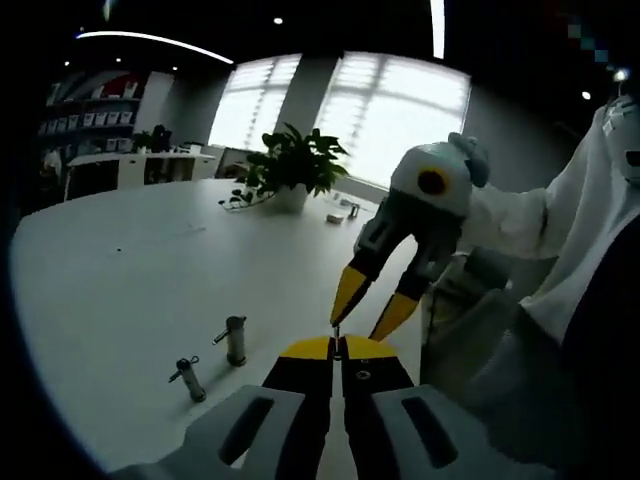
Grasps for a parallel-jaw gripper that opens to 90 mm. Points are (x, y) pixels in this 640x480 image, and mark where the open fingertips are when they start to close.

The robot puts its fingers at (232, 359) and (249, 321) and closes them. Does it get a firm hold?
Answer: No

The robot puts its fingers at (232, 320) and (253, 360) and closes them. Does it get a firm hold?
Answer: Yes

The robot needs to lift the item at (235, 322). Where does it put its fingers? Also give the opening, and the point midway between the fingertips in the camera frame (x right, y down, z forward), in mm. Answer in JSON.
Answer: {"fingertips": [[200, 341], [266, 342]], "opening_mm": 76, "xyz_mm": [-109, 108, 194]}

